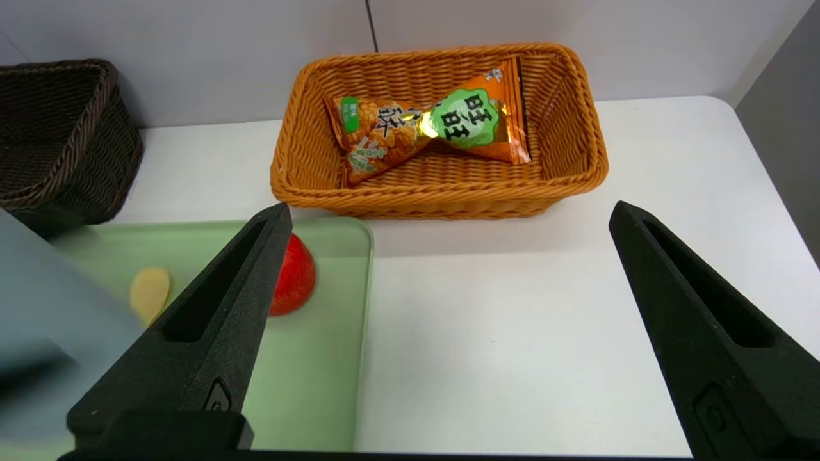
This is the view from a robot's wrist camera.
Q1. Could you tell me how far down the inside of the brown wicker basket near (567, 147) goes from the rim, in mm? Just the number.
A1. 76

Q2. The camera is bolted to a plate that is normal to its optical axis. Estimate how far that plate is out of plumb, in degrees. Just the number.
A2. 57

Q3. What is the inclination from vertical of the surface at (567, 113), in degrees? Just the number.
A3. 17

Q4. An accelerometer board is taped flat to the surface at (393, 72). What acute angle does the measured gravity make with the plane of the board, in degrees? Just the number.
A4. 16

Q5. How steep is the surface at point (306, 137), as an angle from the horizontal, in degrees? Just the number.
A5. 73

